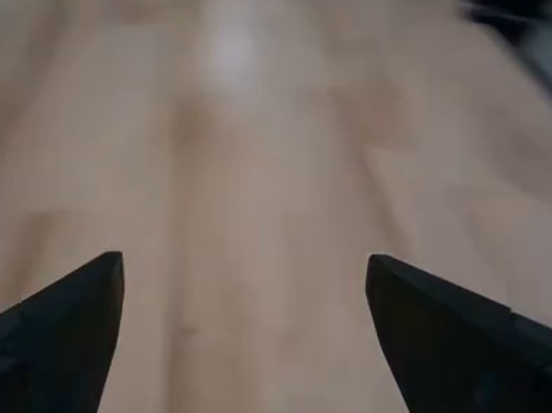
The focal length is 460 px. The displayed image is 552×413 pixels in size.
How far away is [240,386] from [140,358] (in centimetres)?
4.8

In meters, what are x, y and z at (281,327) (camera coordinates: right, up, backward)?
(0.002, -0.061, -0.233)

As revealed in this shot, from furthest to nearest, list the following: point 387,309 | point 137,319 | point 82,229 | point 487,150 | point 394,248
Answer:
point 487,150
point 394,248
point 82,229
point 137,319
point 387,309

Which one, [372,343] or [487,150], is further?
[487,150]

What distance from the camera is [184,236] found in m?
0.260

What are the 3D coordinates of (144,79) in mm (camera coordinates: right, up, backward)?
(-107, 103, -359)

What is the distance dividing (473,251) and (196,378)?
0.188 metres

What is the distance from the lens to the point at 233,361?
215mm

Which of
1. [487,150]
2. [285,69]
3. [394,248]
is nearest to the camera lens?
[394,248]

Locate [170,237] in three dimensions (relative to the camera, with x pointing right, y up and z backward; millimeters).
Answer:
(-61, -18, -257)

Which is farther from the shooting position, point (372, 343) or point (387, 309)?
point (372, 343)

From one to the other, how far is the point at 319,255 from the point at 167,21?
297mm

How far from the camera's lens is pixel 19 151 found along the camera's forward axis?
0.917 ft

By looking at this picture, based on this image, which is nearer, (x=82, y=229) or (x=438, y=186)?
(x=82, y=229)

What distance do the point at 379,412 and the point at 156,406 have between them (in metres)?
0.100

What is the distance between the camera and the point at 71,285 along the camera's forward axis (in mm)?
78

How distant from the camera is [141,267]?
240 mm

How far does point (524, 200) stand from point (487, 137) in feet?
0.231

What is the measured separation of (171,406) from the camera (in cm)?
19.5

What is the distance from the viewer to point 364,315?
0.249m

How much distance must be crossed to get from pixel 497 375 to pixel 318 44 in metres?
0.421

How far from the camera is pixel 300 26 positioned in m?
0.473

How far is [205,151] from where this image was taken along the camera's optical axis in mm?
313
